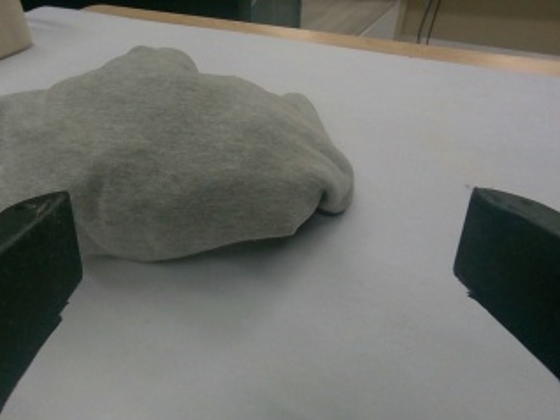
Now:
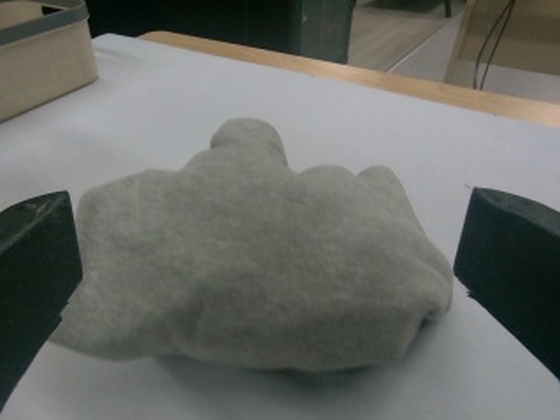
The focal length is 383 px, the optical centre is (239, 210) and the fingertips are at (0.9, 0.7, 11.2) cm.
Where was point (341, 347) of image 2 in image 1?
[234, 216]
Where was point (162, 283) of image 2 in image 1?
[62, 164]
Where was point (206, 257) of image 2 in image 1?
[102, 138]
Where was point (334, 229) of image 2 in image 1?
[224, 113]
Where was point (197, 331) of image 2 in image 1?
[99, 208]
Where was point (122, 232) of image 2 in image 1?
[25, 127]
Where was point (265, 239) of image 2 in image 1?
[158, 120]
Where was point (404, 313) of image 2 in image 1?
[292, 185]
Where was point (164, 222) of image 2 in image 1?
[65, 114]
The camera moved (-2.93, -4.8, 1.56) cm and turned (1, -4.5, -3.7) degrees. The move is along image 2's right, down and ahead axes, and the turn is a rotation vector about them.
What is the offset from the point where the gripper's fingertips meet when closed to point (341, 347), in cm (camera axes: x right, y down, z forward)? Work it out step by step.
Same point in image 1: (234, 216)
Lens distortion: small
With the camera's turn undone = (234, 216) rotated by (-1, 4.5, 3.7) degrees = (264, 223)
Shift in y = 223 - 347 = -124 px
Pixels from centre = 223 - 210 = 13 px
Depth = (focal length * move down - pixels from centre * move ahead) / shift = (383 * (-4.8) - 13 * 1.56) / (-124) = (-1838.4 - 20.28) / (-124) = -1858.68 / (-124) = 15.0 cm
Right of the camera = (x - centre x) * depth / focal length = (341 - 239) * 15.0 / 383 = 4.0 cm
Down from the camera = (y - centre y) * depth / focal length = (347 - 210) * 15.0 / 383 = 5.4 cm
Offset = (right, down, depth) - fingertips = (4.0, 5.4, 15.0) - (0.9, 0.7, 11.2) = (3.1, 4.7, 3.8) cm
Between the fingers? no
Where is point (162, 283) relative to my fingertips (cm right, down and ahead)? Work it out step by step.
Same point in image 1: (62, 164)
Lens distortion: small
With the camera's turn undone = (62, 164) rotated by (-1, 4.5, 3.7) degrees = (101, 162)
Shift in y = 162 - 283 = -121 px
Pixels from centre = 162 - 210 = -48 px
Depth = (focal length * move down - pixels from centre * move ahead) / shift = (383 * (-4.8) - (-48) * 1.56) / (-121) = (-1838.4 - (-74.88)) / (-121) = -1763.52 / (-121) = 14.6 cm
Right of the camera = (x - centre x) * depth / focal length = (162 - 239) * 14.6 / 383 = -2.9 cm
Down from the camera = (y - centre y) * depth / focal length = (283 - 210) * 14.6 / 383 = 2.8 cm
Offset = (right, down, depth) - fingertips = (-2.9, 2.8, 14.6) - (0.9, 0.7, 11.2) = (-3.8, 2.1, 3.4) cm
Between the fingers? no
